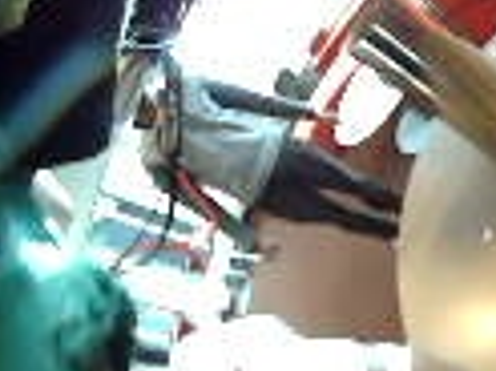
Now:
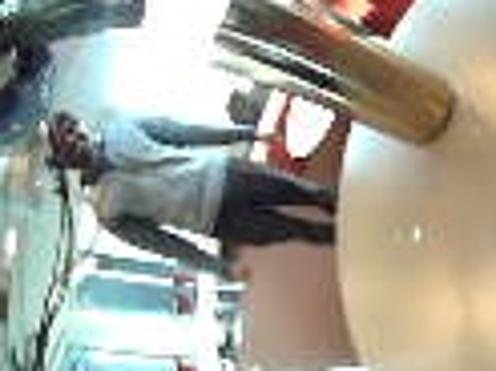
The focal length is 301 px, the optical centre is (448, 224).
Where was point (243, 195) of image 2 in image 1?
[293, 172]
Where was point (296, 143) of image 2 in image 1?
[346, 131]
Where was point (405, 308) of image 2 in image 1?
[463, 298]
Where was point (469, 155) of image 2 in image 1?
out of view
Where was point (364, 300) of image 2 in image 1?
[421, 287]
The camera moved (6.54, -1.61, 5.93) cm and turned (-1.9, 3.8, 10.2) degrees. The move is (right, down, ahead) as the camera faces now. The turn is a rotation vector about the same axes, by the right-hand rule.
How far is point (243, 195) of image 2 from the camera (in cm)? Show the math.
Match in image 1: (293, 172)
Lens distortion: too large to triangulate
Depth: about 104.7 cm
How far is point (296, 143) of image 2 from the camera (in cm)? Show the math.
Match in image 1: (346, 131)
Lens distortion: too large to triangulate
Depth: about 166.9 cm
